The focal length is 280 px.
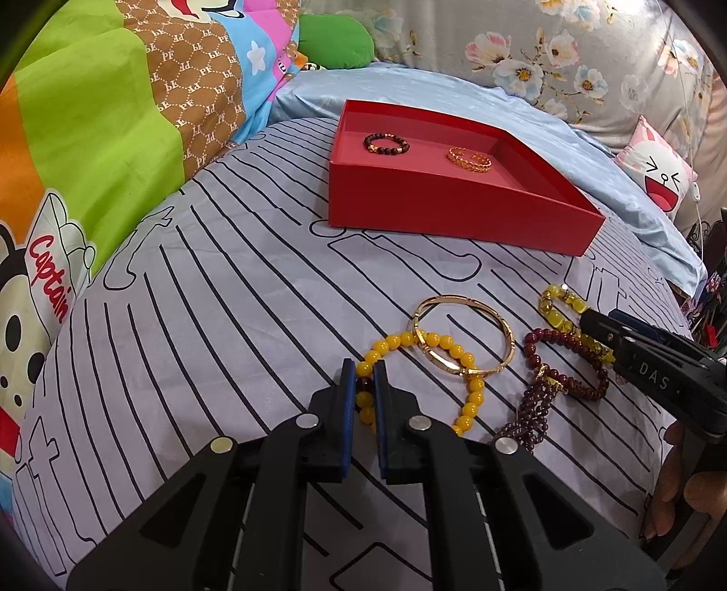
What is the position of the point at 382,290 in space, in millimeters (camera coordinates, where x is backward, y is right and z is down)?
(-161, 11, -3)

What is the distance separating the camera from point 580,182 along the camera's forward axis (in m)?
0.36

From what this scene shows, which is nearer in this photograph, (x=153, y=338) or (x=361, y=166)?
(x=153, y=338)

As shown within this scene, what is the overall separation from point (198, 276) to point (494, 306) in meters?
0.19

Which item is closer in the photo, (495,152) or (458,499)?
(458,499)

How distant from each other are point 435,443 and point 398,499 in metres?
0.05

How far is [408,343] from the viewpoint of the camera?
0.14m

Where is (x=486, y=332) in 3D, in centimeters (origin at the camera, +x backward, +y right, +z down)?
(-15.0, 7.1, 2.1)

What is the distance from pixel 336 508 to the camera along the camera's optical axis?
0.09 meters

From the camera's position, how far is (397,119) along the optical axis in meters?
0.33

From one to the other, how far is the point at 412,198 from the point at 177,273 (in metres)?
0.16

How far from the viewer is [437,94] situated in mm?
519

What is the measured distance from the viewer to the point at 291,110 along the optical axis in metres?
0.39

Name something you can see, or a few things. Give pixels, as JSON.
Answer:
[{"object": "blue sheet", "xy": [455, 91]}, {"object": "yellow round-bead bracelet", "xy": [473, 391]}, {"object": "purple small-bead strand", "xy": [532, 409]}, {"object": "gold chain bangle", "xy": [469, 159]}, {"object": "yellow cat-eye bracelet", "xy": [557, 305]}, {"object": "pink pillow", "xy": [654, 173]}]

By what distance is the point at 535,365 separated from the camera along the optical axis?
135mm

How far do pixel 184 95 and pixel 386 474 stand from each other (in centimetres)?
36.4

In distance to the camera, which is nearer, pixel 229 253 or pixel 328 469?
pixel 328 469

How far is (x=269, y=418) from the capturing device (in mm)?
109
